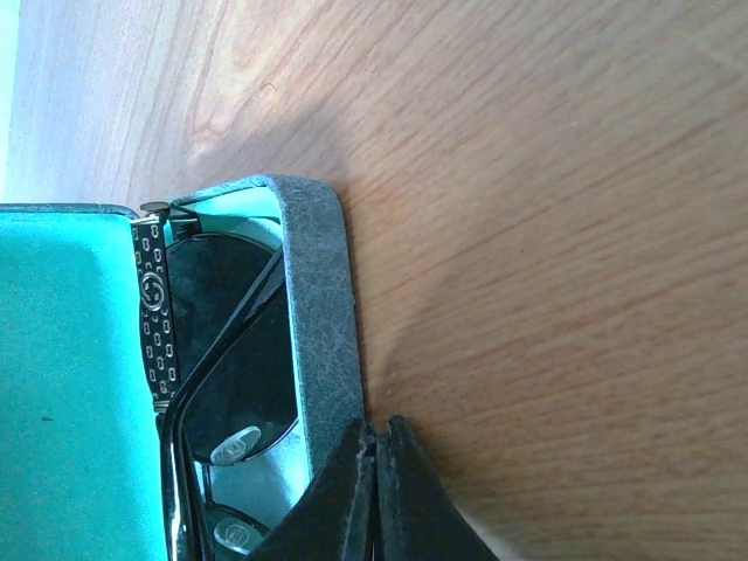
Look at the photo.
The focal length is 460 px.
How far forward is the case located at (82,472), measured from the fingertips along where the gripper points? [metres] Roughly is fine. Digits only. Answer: 0.01
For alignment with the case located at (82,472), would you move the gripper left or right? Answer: left
